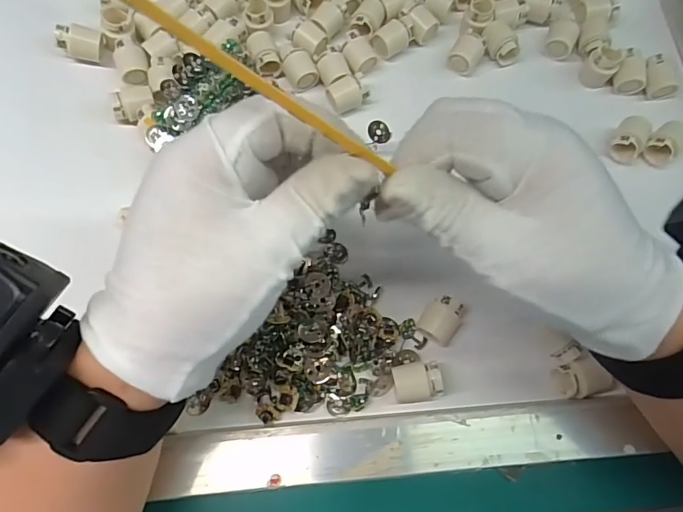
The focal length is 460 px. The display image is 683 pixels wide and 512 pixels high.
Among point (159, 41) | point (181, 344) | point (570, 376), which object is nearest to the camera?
point (181, 344)

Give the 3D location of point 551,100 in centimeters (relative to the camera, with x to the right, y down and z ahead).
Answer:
(15.4, -11.5, 33.9)

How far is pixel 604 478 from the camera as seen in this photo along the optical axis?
0.817 feet

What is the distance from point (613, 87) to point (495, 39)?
0.09m

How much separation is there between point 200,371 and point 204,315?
0.083 ft

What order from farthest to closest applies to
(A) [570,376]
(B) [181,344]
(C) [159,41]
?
(C) [159,41], (A) [570,376], (B) [181,344]

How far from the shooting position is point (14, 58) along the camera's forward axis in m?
0.30

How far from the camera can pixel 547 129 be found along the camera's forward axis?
16.2 centimetres

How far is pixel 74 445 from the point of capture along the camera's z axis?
0.16 meters

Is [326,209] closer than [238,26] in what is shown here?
Yes

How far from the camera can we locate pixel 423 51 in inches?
13.48

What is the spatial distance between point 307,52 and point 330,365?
21.5 cm

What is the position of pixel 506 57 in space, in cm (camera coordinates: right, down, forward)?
(12.0, -14.4, 33.5)

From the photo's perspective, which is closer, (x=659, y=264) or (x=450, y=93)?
(x=659, y=264)

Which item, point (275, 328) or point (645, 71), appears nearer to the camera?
point (275, 328)

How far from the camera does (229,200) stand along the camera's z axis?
15.9 centimetres

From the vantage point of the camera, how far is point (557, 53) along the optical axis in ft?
1.11

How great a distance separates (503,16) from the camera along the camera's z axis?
33.6cm

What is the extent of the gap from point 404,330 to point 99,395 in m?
0.17

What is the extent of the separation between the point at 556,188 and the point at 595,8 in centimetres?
26.6

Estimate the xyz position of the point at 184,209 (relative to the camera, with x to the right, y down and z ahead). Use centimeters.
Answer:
(-5.2, -1.5, 15.2)

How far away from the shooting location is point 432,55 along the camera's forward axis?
0.34 metres

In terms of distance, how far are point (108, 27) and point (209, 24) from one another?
6.6 centimetres
